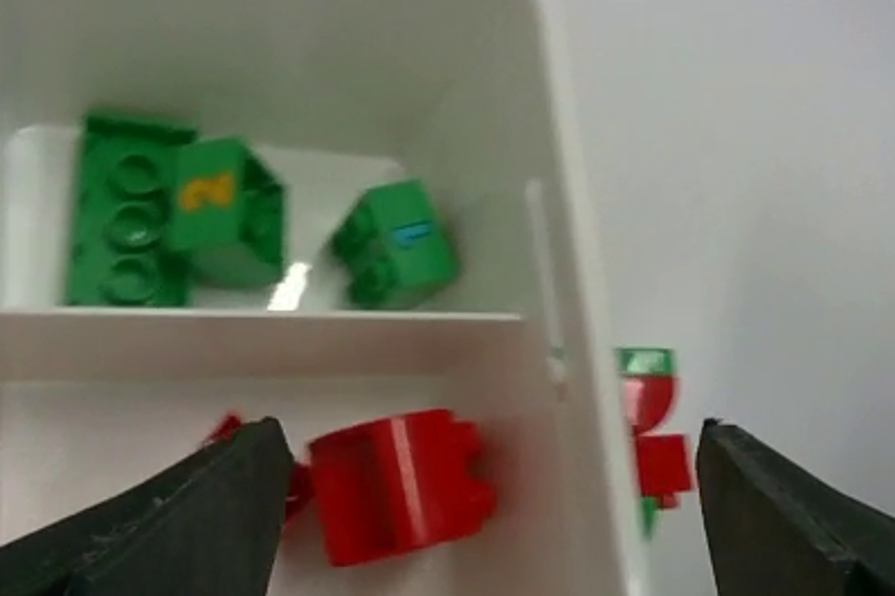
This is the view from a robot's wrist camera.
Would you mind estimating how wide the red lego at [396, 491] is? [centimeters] ~4.0 centimeters
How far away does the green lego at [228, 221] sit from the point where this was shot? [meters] ~0.232 meters
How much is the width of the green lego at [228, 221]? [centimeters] ~3.1 centimeters
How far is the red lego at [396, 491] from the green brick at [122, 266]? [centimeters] ~9.8 centimeters
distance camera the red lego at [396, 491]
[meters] ~0.214 meters
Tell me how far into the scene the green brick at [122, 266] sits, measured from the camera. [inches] ~9.3 inches
